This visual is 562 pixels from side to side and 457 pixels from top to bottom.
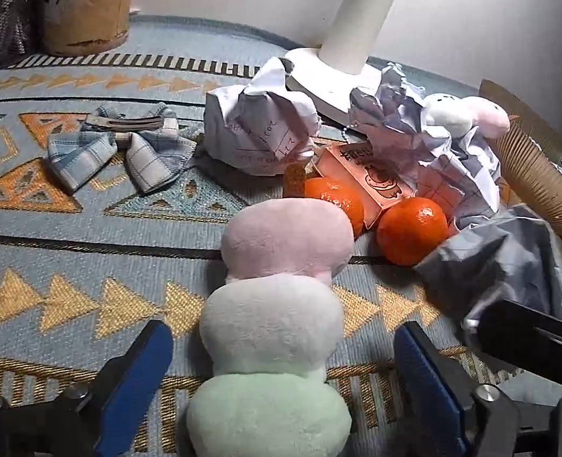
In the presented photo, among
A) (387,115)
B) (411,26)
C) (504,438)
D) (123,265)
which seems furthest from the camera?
(411,26)

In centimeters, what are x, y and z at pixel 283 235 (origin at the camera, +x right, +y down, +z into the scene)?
(0.1, 0.3, 12.4)

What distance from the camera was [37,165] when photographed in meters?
0.152

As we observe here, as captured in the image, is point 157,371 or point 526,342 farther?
point 157,371

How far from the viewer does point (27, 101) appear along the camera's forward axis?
0.182 meters

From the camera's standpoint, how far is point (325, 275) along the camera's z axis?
12.6cm

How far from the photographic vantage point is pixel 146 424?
0.321 ft

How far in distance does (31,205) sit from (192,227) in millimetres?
91

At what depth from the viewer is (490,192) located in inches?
6.64

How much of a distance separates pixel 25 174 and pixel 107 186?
56mm

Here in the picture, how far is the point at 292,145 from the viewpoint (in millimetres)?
167

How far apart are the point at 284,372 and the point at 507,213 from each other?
0.490 ft

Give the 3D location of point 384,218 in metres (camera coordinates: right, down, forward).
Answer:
(0.056, -0.005, 0.173)

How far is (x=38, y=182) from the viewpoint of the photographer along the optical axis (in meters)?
0.146

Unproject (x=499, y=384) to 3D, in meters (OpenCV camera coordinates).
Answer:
(0.133, 0.094, 0.150)

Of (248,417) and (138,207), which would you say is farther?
(138,207)

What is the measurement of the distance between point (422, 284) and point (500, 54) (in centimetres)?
43.9

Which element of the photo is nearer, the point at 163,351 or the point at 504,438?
the point at 504,438

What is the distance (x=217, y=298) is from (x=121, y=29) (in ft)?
0.963

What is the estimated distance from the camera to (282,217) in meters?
0.127

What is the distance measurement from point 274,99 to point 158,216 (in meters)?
0.082

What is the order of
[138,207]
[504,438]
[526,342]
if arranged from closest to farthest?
[504,438], [526,342], [138,207]

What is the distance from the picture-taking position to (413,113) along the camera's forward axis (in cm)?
17.7
